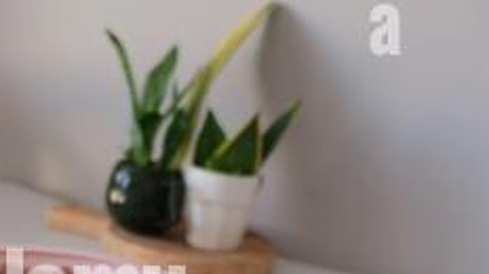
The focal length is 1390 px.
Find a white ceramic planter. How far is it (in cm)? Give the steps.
Position in the image: (218, 207)
Endpoints: (216, 249), (222, 173)
Size in pixels = sqrt((222 - 216)^2 + (249 - 173)^2) = 76 px
Physical size: about 6.7 cm
Depth = focal length * physical size / size in pixels = 1390 * 6.7 / 76 = 122.5 cm
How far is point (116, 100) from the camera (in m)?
1.391
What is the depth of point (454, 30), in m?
1.128
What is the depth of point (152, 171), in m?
1.241
